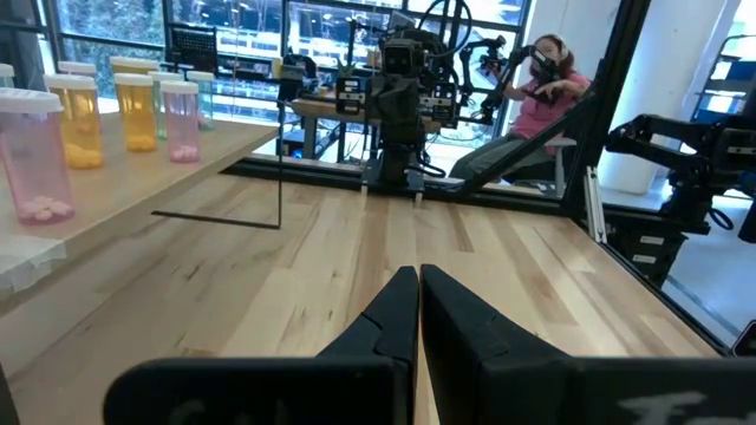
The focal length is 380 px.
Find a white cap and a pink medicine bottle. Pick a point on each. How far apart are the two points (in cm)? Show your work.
White cap: at (19, 100), depth ~ 17.2 cm
Pink medicine bottle: at (32, 155), depth ~ 18.0 cm
Difference across the image ~ 2.3 cm
Depth difference = 18.0 - 17.2 = 0.8 cm
Straight-line distance = sqrt(difference across the image**2 + depth difference**2) = sqrt(2.3**2 + 0.8**2) = 2.4 cm
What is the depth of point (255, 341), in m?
0.340
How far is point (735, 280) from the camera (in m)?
2.604
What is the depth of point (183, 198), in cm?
61.8
